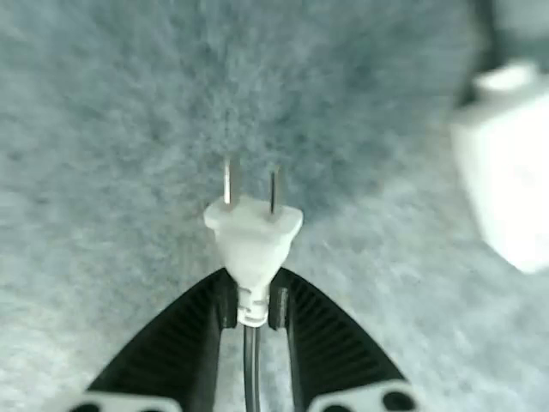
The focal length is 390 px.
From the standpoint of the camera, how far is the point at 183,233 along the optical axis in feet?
0.424

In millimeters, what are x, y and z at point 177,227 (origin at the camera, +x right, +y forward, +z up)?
(-36, 128, -7)

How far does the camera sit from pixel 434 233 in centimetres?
12.9

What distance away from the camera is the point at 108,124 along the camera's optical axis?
112 mm

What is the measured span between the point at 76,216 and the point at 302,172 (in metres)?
0.074

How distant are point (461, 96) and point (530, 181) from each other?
0.104 ft

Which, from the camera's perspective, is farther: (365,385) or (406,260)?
(406,260)

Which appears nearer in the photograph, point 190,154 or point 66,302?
point 190,154

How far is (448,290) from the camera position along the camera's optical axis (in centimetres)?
13.7

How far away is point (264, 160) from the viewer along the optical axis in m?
0.118

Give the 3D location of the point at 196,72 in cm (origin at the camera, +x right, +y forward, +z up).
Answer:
(-2.4, 10.7, 3.7)

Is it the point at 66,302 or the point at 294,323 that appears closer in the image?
the point at 294,323

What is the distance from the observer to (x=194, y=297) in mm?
108

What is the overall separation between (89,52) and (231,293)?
76 millimetres

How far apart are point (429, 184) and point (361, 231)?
0.026m

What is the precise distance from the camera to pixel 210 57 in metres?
0.105

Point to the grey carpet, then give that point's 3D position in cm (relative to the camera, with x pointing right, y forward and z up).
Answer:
[103,129], at (-5.3, 11.3, 2.2)

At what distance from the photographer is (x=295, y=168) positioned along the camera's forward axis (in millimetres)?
120
